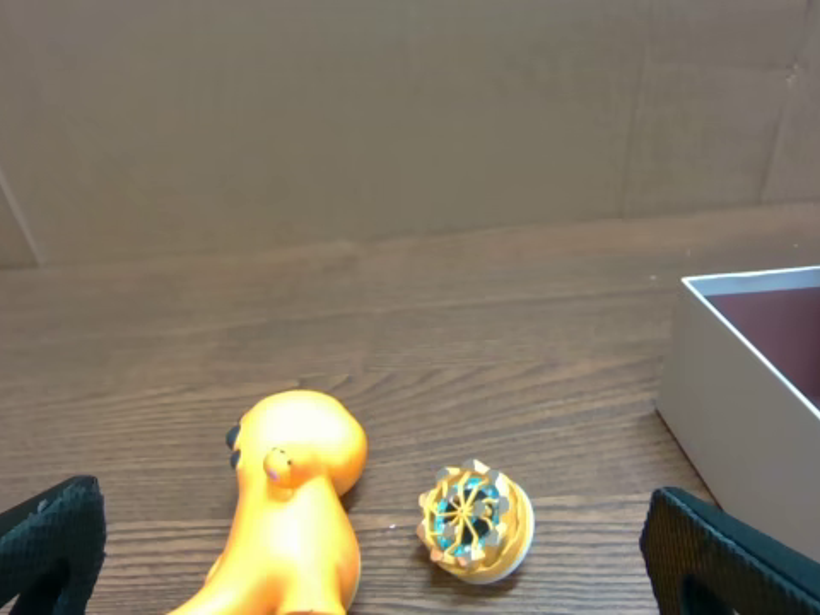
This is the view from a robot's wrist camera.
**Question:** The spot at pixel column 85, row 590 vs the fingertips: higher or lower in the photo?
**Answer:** In the photo, the spot at pixel column 85, row 590 appears lower than the fingertips.

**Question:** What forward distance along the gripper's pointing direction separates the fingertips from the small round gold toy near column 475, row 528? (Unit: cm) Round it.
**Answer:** 11 cm in the pointing direction.

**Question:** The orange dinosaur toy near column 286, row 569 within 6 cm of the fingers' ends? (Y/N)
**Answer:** N.

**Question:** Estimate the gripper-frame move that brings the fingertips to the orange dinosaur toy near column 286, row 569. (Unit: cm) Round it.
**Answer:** Shift 3 cm left, 10 cm down and 7 cm forward.

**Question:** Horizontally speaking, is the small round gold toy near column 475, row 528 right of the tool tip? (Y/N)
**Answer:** Y.

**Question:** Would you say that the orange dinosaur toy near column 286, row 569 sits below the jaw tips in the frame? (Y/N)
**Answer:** Y.

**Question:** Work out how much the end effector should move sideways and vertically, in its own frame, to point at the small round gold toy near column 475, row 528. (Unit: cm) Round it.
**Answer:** Go 4 cm right and 12 cm down.

